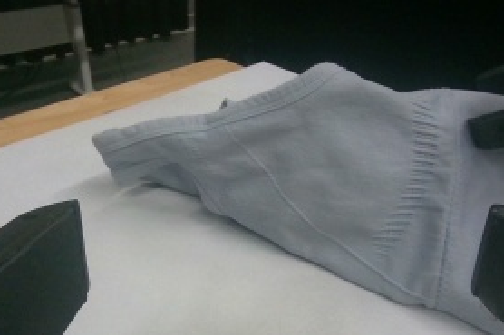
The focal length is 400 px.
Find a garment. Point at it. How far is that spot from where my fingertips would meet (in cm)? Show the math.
Where the fingertips would meet: at (276, 230), depth ~ 11.4 cm
Garment: at (330, 176), depth ~ 27.8 cm
Forward = object depth - fingertip depth = 27.8 - 11.4 = 16.4 cm
Right of the fingertips ~ 5.2 cm
Down from the fingertips ~ -2.7 cm
Straight-line distance = sqrt(forward**2 + right**2 + down**2) = sqrt(16.4**2 + 5.2**2 + (-2.7)**2) = 17.4 cm
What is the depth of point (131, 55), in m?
2.252
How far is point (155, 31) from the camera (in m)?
2.419
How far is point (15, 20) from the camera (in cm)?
149.2
